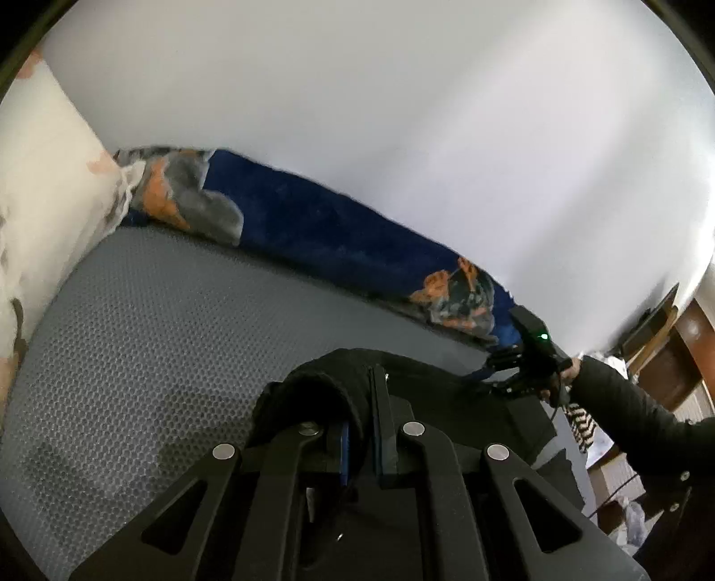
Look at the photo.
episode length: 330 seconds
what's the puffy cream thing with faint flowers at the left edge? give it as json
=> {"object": "pillow"}
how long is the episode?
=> the episode is 330 seconds long.
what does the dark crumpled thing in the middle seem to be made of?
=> it seems to be made of soft black fabric.
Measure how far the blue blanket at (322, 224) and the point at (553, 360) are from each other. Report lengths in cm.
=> 36.2 cm
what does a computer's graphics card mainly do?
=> it mainly renders images and video for the display.
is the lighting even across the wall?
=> no, the wall is brighter towards the right and has soft shadows on it.
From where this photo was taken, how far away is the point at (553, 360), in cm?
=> 31.6 cm
